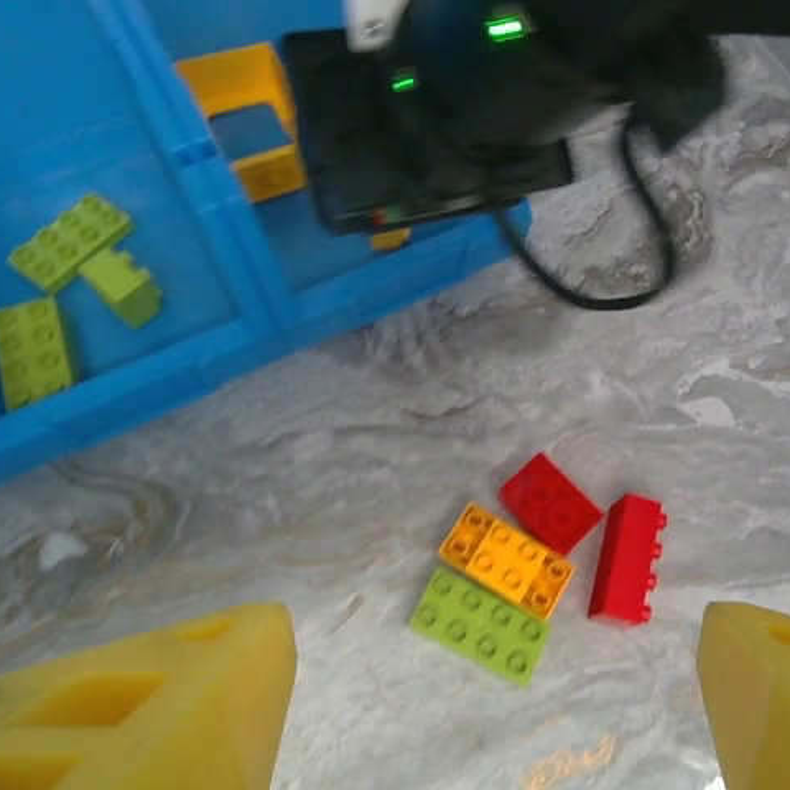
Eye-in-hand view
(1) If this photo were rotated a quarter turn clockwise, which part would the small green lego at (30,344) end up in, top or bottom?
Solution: Top.
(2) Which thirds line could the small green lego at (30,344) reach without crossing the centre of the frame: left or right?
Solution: Left.
